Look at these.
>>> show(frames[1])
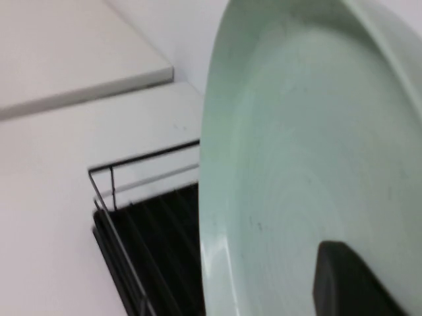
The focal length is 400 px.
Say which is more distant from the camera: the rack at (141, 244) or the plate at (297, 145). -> The rack.
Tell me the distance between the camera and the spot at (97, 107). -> 76.6 centimetres.
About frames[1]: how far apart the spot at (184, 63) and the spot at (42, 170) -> 38.7 centimetres.
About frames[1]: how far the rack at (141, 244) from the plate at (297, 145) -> 42.1 centimetres.
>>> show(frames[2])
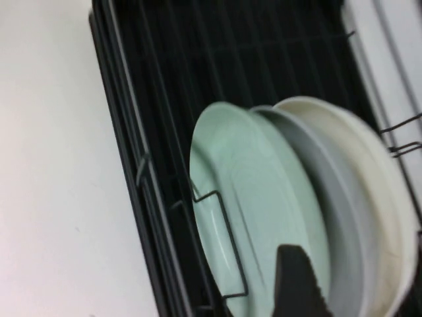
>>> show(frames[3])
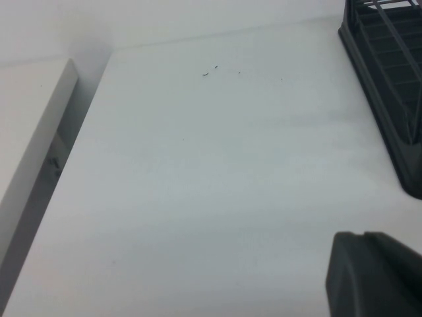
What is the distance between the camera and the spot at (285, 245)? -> 29.3 centimetres.
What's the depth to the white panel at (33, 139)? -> 46.0 centimetres.
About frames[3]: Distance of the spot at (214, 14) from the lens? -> 54.9 centimetres.
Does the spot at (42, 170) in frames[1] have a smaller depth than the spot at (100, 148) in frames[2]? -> Nope.
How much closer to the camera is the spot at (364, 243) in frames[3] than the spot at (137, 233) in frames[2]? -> 28.0 centimetres.
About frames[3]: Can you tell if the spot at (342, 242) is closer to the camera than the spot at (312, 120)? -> Yep.
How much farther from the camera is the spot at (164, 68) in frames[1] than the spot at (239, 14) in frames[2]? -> 44.8 centimetres.
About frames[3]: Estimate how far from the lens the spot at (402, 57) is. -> 42.5 centimetres.
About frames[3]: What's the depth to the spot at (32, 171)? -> 44.6 centimetres.
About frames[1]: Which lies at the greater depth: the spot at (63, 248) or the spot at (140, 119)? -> The spot at (140, 119).
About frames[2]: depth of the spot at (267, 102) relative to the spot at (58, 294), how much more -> 5.4 centimetres.
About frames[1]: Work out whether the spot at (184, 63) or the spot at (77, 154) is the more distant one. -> The spot at (184, 63).
